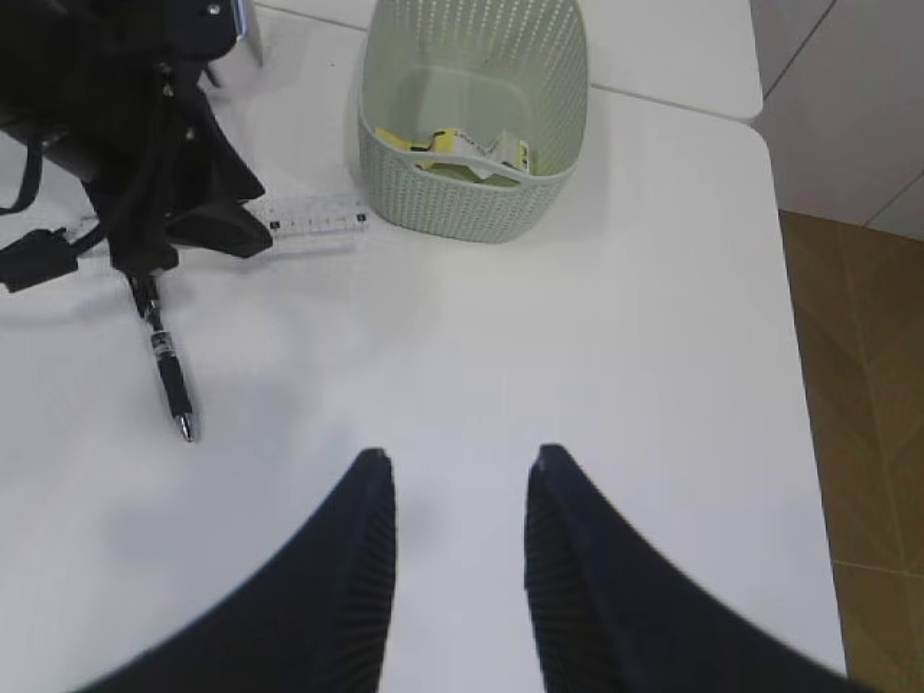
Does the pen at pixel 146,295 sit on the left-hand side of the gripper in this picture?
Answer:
Yes
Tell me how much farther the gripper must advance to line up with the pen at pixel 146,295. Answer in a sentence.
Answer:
Along the tool axis, the pen at pixel 146,295 sits beyond the tool tip by 0.317 meters.
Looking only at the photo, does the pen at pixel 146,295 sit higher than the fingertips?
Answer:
Yes.
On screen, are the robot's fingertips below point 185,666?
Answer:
No.
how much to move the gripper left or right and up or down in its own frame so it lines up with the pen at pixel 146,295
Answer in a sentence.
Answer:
The sideways and vertical offset from the gripper's axis to the pen at pixel 146,295 is 0.188 meters to the left and 0.097 meters down.
